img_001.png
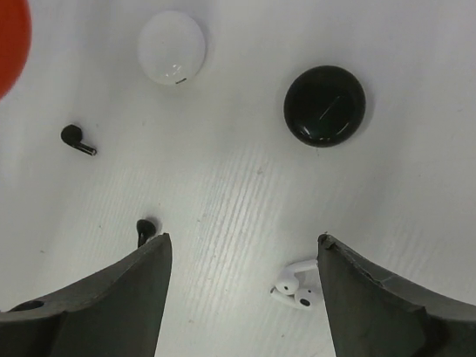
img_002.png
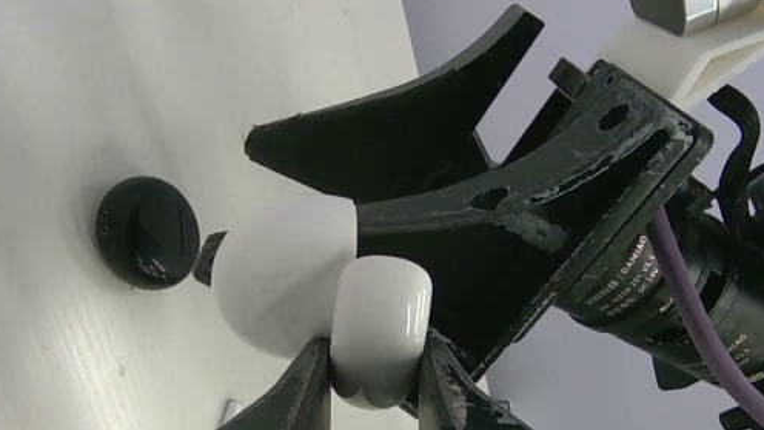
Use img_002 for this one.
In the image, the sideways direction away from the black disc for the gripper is right.
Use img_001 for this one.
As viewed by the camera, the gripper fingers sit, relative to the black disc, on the left.
